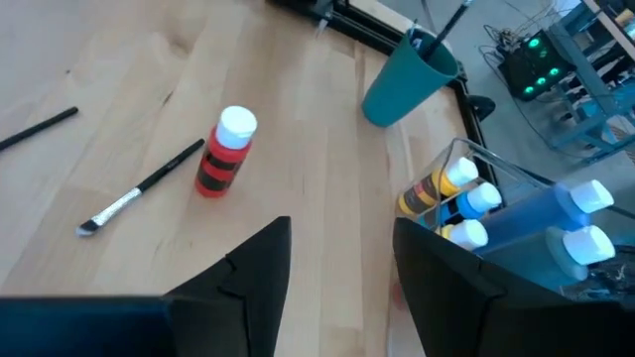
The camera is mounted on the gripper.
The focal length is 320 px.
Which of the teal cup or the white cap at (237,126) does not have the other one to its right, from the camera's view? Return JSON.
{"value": "the teal cup"}
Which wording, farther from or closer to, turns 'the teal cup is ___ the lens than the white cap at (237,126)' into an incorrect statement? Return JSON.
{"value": "closer to"}
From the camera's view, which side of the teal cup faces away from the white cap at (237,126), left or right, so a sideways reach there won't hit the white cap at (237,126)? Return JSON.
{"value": "right"}
